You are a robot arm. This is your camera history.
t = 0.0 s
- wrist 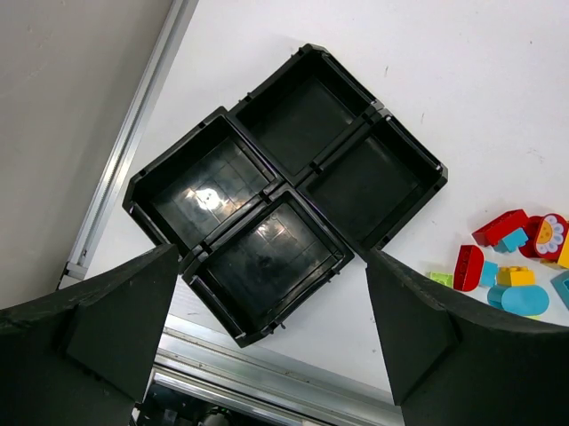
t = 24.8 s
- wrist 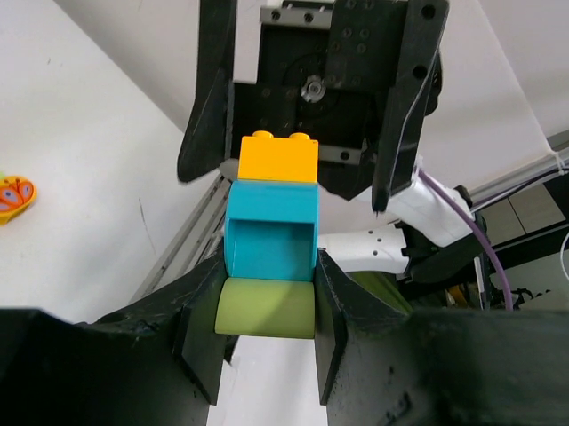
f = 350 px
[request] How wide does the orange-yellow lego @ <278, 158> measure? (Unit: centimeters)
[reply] 3.1 cm.
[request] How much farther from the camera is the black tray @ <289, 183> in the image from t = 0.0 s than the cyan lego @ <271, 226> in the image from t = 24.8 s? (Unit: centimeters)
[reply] 27.9 cm.
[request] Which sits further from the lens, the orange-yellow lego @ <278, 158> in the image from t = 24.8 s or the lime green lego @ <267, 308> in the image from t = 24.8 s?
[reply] The orange-yellow lego.
